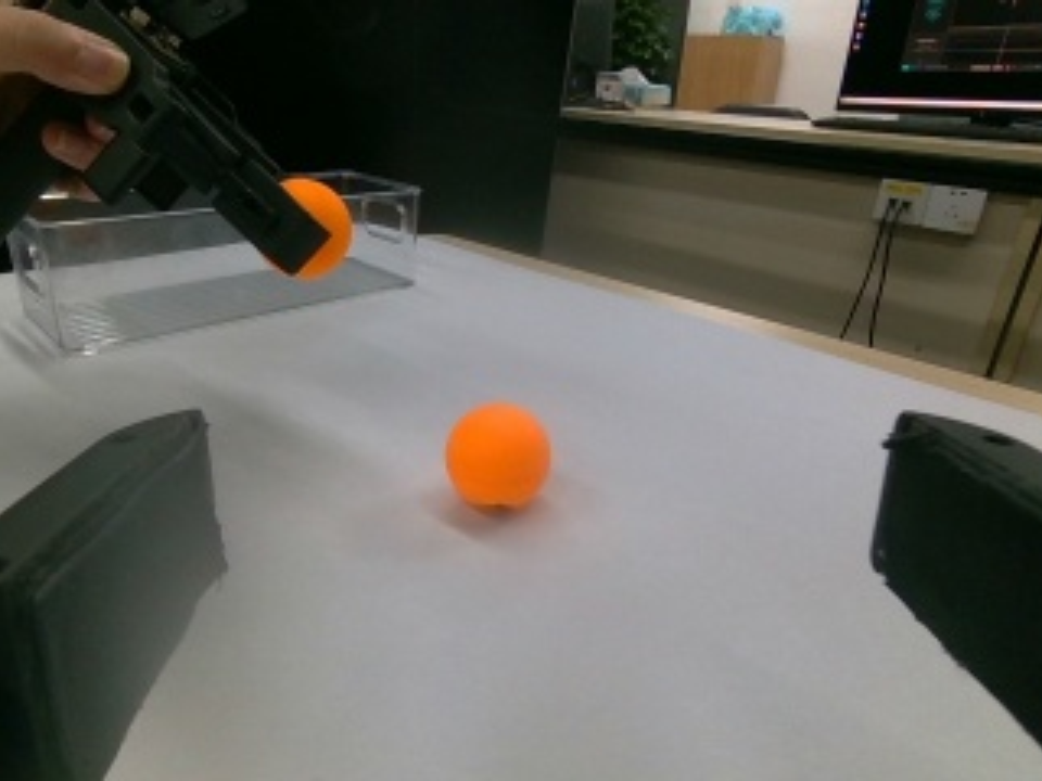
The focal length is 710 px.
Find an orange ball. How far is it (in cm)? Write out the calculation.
Pixel: (499, 444)
Endpoints: (447, 455), (548, 455)
Size in pixels = 548 - 447 = 101 px
Real size ~ 3.6 cm
Depth = focal length * real size / size in pixels = 710 * 3.6 / 101 = 25.3 cm
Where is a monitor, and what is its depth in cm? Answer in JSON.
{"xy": [988, 60], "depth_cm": 142.5}
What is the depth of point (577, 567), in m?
0.240
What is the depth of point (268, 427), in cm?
32.4
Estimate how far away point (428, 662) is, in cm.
20.1
